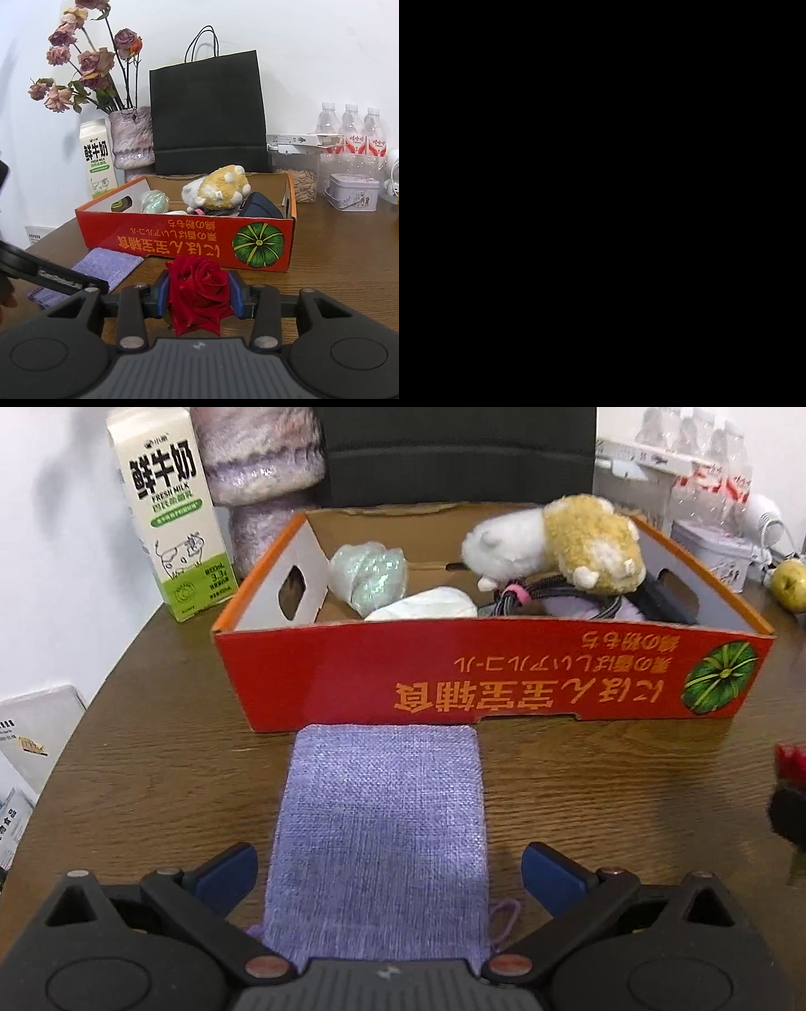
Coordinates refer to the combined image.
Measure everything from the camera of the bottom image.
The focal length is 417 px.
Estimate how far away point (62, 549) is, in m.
0.43
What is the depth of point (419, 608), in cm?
29.8
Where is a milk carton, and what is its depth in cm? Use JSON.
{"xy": [169, 512], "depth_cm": 29.5}
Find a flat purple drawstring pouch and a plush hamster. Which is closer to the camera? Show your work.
Flat purple drawstring pouch: pixel (381, 846), depth ≈ 17.9 cm
Plush hamster: pixel (559, 539), depth ≈ 22.9 cm
Depths: 17.9 < 22.9
Closer: flat purple drawstring pouch
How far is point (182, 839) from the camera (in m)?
0.19
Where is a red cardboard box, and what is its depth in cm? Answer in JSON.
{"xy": [492, 690], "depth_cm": 20.9}
